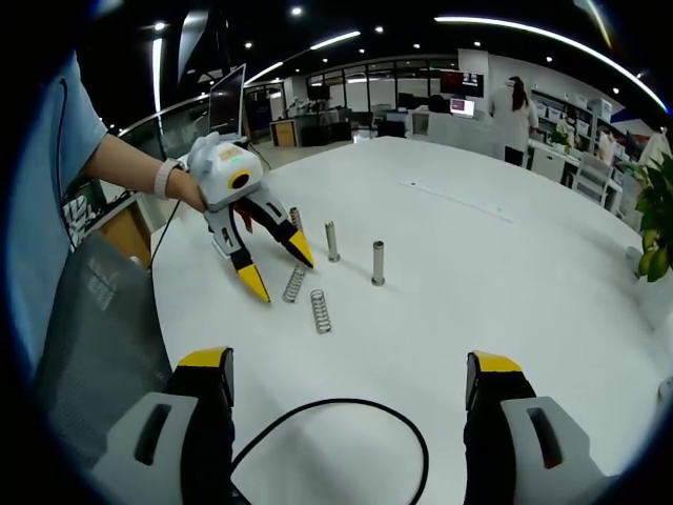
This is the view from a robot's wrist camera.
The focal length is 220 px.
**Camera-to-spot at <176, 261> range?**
351 millimetres.

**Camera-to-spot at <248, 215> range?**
278 millimetres.

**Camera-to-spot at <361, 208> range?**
427 millimetres.

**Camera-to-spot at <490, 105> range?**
1630 millimetres.

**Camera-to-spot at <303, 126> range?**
4240 millimetres.

